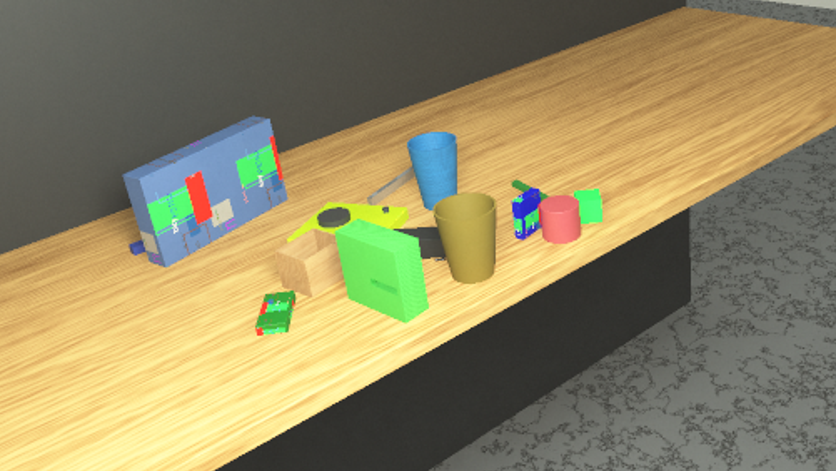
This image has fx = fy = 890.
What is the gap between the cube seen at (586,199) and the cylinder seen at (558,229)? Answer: 0.9 cm
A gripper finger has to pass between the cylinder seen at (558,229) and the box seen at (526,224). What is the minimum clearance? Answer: 1.1 cm
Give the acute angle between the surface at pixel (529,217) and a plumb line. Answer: 1 degree
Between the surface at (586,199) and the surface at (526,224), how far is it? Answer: 9.3 cm
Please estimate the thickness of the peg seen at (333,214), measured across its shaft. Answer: 4.9 cm
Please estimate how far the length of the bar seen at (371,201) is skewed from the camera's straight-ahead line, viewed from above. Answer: 38 degrees
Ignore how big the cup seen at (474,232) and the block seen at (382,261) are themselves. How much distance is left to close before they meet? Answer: 5.3 cm
